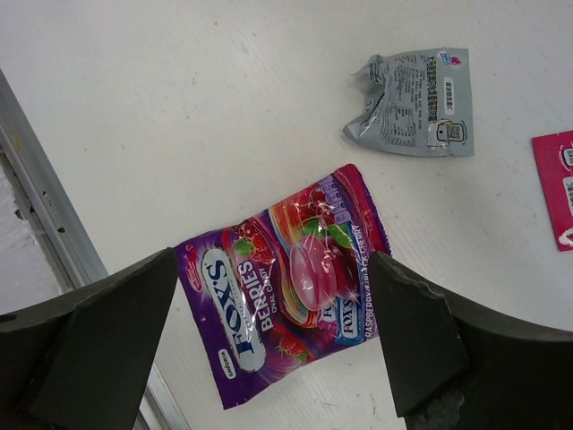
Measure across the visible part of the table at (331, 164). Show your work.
Actual span ≈ 41.6 cm
Edge pixels: (53, 164), (534, 164)
Apparent span = 534 - 53 = 481 px
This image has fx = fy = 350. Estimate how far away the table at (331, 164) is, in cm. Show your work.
Distance = focal length · actual span / apparent span = 350 · 41.6 / 481 = 30.3 cm
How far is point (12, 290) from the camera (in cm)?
31.6
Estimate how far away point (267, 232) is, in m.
0.265
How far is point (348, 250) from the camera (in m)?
0.251
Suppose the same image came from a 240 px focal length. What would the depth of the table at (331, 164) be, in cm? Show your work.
Distance = focal length · actual span / apparent span = 240 · 41.6 / 481 = 20.8 cm
